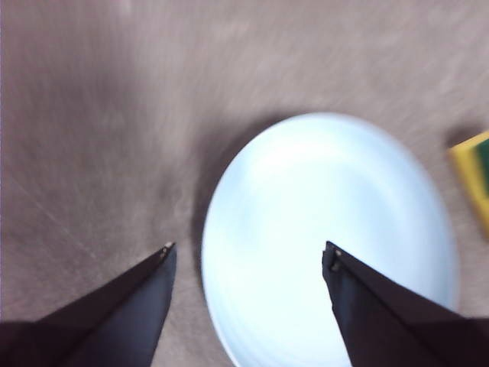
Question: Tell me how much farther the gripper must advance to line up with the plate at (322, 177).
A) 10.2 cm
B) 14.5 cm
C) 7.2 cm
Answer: B

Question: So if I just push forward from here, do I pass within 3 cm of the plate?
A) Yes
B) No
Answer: B

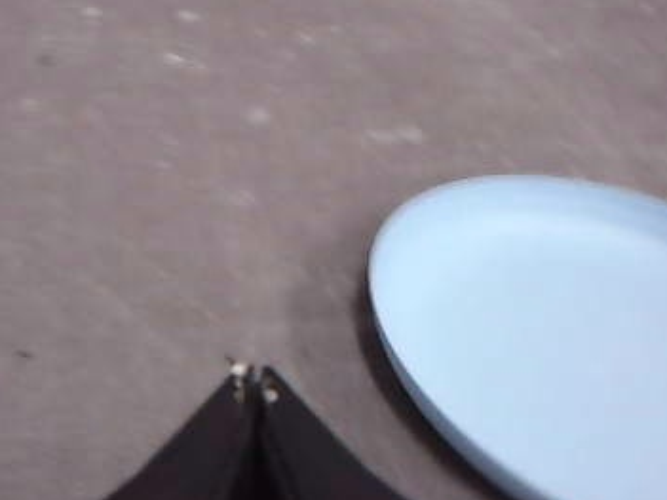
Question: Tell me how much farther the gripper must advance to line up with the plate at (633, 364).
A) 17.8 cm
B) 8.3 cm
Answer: A

